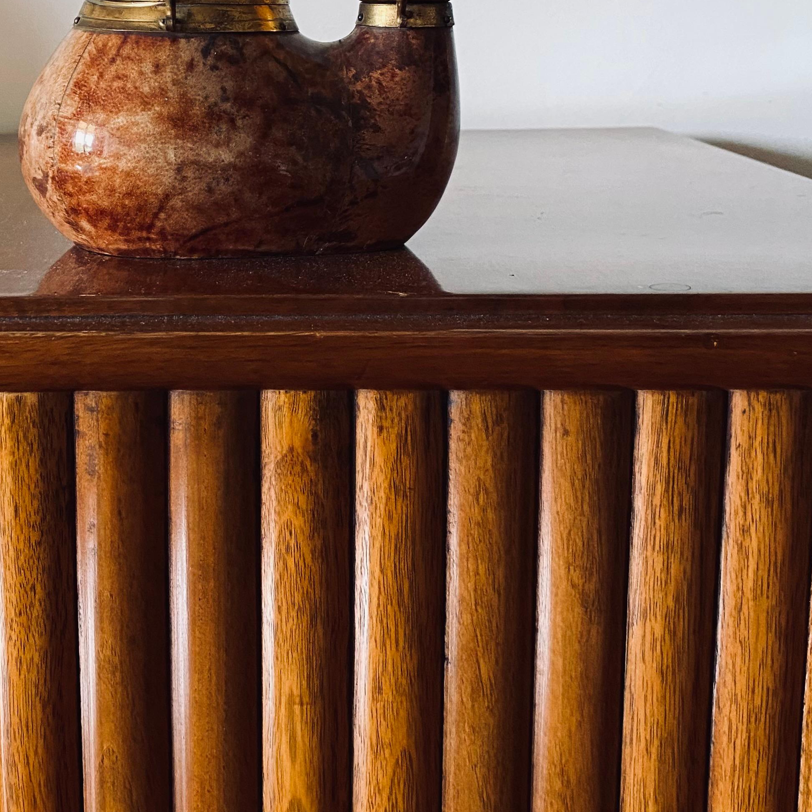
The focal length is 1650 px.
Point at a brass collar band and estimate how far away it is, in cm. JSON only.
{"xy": [185, 18], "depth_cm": 77.4}
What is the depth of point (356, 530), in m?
0.757
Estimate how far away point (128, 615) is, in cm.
75.7
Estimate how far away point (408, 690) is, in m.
0.758
